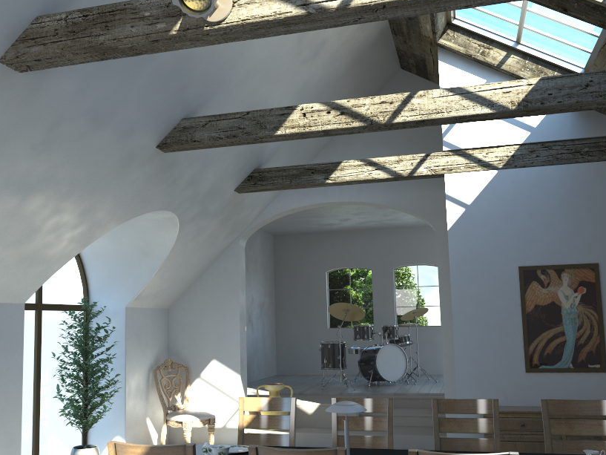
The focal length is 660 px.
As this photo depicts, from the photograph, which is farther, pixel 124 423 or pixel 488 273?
pixel 124 423

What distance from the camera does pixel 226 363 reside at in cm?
859

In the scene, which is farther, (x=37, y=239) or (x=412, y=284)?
(x=412, y=284)

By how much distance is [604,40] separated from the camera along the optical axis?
5.78 meters

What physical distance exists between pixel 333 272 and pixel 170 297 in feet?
18.6

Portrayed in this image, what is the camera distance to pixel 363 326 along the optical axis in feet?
36.2

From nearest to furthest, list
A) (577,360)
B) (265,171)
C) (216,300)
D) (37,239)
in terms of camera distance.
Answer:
1. (37,239)
2. (577,360)
3. (265,171)
4. (216,300)

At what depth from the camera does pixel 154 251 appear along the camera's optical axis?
753 centimetres

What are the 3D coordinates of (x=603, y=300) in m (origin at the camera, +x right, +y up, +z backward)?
(2.90, -0.70, -6.44)

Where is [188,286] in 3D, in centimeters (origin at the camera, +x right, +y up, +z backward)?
(-154, -79, -880)

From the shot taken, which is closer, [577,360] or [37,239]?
[37,239]

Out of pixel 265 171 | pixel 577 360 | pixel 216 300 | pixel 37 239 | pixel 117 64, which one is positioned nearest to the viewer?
pixel 117 64

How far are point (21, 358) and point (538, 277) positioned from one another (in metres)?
4.99

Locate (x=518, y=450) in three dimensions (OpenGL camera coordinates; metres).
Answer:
(1.99, -2.07, -6.12)

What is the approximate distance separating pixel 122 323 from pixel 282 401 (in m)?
3.32

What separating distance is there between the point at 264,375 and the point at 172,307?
4487 millimetres

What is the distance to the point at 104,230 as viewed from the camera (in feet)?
19.8

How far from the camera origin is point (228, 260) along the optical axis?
8768 millimetres

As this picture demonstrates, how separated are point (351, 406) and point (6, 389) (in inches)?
134

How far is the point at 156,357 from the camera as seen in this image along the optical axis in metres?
8.42

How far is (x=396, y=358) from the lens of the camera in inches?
431

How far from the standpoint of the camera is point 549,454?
4025 millimetres

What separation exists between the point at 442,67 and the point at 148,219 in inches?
139
